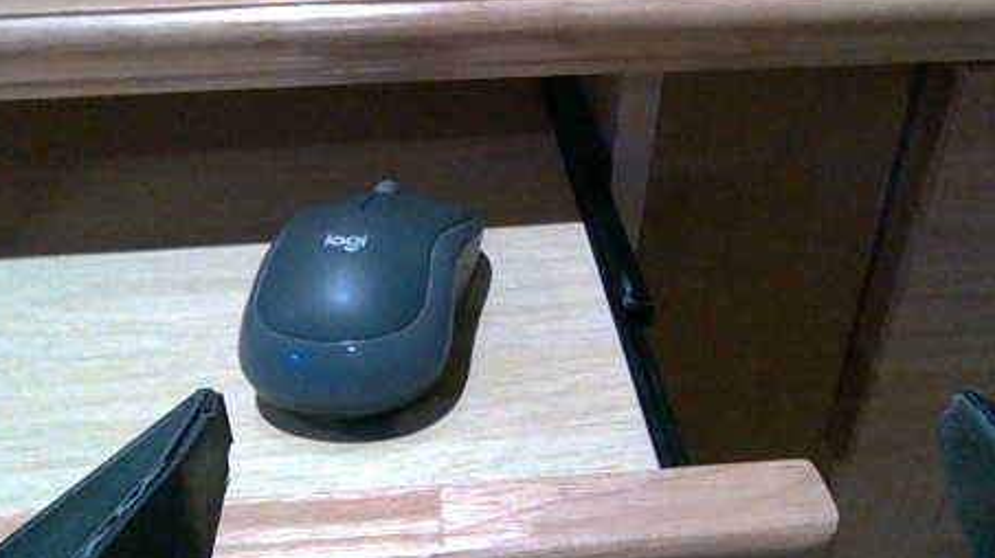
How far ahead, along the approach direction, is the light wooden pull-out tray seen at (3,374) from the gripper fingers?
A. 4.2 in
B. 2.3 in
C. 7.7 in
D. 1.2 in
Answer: A.
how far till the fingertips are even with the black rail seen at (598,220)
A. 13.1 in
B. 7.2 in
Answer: B.
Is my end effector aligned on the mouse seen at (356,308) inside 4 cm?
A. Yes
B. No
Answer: B.
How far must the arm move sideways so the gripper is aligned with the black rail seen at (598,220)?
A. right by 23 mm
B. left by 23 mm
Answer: A.
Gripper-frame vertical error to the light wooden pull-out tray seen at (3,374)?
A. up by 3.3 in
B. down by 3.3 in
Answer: B.
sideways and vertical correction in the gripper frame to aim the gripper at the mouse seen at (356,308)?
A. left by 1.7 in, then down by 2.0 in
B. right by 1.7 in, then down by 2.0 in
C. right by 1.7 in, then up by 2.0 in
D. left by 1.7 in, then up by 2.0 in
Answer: A.
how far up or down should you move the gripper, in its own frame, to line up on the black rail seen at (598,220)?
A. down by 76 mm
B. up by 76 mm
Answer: A.
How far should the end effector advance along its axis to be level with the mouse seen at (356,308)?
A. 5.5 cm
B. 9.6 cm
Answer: B.
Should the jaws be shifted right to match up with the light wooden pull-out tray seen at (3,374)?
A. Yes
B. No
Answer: B.
